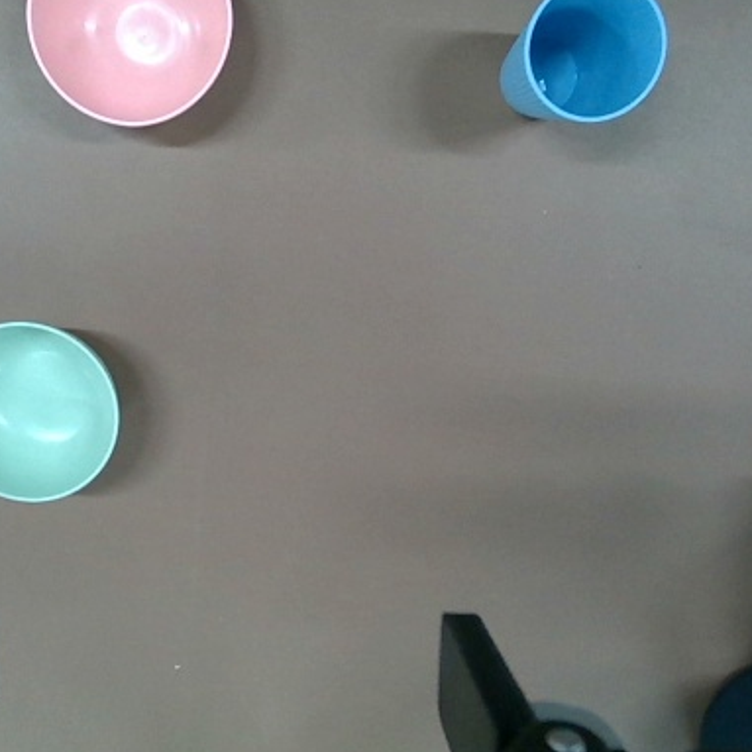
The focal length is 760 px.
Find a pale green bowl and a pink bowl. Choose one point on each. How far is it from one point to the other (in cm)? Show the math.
Pale green bowl: pixel (26, 413), depth ~ 59.8 cm
Pink bowl: pixel (132, 14), depth ~ 53.3 cm
Gap in the image plane ~ 30.2 cm
Depth gap = 59.8 - 53.3 = 6.5 cm
Distance = sqrt(gap in the image plane**2 + depth gap**2) = sqrt(30.2**2 + 6.5**2) = 30.9 cm
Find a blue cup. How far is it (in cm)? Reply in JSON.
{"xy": [586, 59], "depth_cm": 52.8}
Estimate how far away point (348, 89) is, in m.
0.55
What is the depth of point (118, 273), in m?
0.58
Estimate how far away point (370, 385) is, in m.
0.59
